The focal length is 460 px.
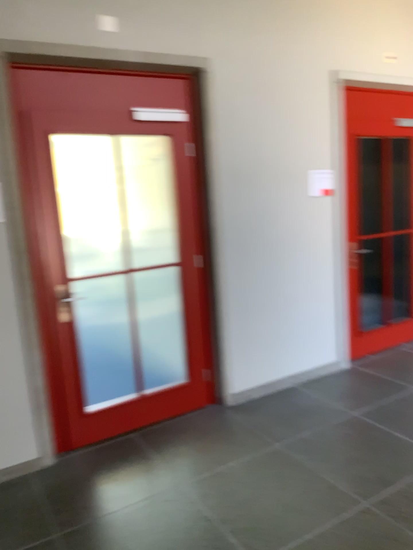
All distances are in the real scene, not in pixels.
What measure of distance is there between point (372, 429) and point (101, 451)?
68.6 inches

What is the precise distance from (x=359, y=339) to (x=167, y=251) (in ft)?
6.82

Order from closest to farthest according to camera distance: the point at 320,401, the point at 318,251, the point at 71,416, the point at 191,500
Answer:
the point at 191,500 → the point at 71,416 → the point at 320,401 → the point at 318,251

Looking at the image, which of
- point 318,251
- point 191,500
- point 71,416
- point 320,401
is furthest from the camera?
point 318,251

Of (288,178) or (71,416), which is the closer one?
(71,416)

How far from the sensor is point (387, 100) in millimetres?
4082

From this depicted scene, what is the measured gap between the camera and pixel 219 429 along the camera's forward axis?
3.11 meters

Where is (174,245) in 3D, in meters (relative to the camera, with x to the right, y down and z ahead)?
(-0.22, -0.17, 3.23)

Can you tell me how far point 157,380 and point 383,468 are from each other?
152 centimetres

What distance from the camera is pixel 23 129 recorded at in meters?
2.66

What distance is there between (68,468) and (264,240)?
2.04 m

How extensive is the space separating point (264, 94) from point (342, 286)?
171 centimetres

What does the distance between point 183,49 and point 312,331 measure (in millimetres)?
2361

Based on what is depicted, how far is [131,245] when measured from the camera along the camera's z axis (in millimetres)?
3066

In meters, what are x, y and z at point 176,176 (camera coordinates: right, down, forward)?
(-0.20, -0.64, 3.18)

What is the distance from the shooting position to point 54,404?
2893 millimetres

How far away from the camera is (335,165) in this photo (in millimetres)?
3797

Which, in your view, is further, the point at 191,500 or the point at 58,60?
the point at 58,60

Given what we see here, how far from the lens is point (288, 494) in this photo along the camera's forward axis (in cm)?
241

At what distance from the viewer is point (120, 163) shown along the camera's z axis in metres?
2.97

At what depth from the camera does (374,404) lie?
3.35 meters

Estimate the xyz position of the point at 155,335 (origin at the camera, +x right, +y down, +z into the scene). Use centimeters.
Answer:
(-35, 46, 321)

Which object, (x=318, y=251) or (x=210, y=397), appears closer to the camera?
(x=210, y=397)
